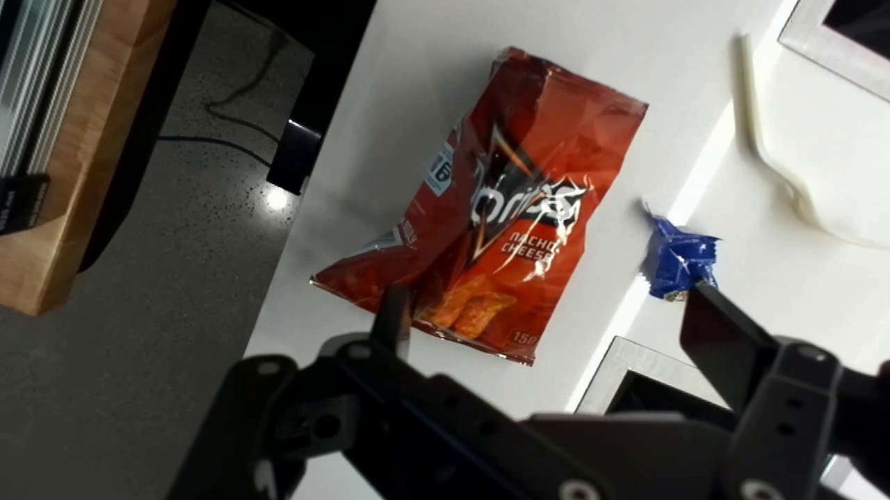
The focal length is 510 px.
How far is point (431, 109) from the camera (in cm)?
27.8
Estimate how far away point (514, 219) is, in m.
0.215
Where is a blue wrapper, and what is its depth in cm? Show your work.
Position in the image: (685, 260)
Edges: (649, 253), (715, 258)
Size in pixels = √((715 - 649)² + (258 - 253)²) = 66 px
Real size ≈ 3.6 cm
Depth = focal length × real size / size in pixels = 510 × 3.6 / 66 = 27.8 cm
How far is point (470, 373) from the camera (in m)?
0.314
